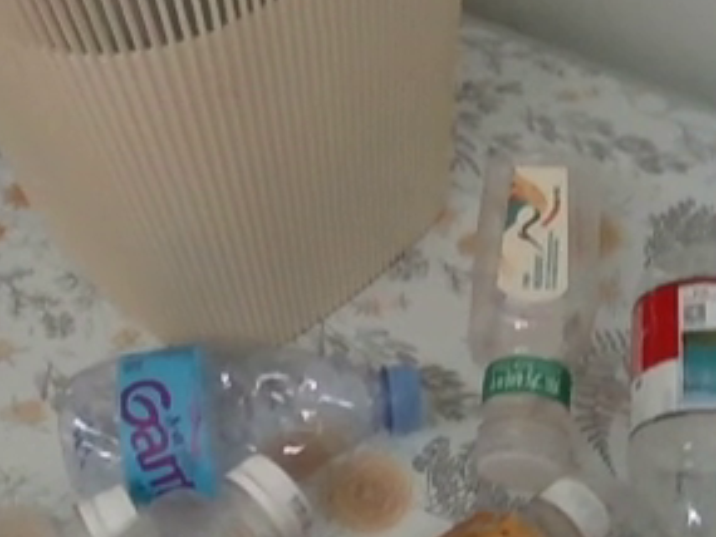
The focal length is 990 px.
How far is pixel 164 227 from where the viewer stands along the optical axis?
41.8 cm

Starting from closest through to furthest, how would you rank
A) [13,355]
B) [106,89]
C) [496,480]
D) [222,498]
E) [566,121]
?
[106,89]
[222,498]
[496,480]
[13,355]
[566,121]

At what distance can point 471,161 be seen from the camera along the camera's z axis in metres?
0.593

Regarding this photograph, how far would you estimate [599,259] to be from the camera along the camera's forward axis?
533mm

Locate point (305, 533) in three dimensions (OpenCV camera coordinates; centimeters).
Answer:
(-2.4, 12.0, 44.1)

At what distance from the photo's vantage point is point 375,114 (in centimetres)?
45.0

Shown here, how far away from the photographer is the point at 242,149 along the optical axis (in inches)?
15.85

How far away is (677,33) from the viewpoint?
647 mm

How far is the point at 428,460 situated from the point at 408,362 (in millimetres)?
58

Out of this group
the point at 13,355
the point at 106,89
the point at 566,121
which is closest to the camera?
the point at 106,89

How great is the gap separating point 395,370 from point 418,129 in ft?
0.390

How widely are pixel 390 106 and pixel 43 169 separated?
154mm

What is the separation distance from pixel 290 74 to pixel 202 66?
0.135ft

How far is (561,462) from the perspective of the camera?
41.9cm

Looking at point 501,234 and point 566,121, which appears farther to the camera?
point 566,121

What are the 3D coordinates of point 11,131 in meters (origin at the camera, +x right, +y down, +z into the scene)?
(-0.138, -0.054, 0.398)

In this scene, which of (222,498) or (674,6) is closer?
(222,498)

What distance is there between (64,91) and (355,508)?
0.219 metres

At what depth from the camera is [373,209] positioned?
49.2 cm

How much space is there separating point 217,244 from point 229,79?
0.286 feet

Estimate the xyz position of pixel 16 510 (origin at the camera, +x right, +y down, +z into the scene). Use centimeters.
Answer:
(-15.1, 10.7, 42.9)

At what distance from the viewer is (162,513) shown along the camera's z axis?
400 millimetres
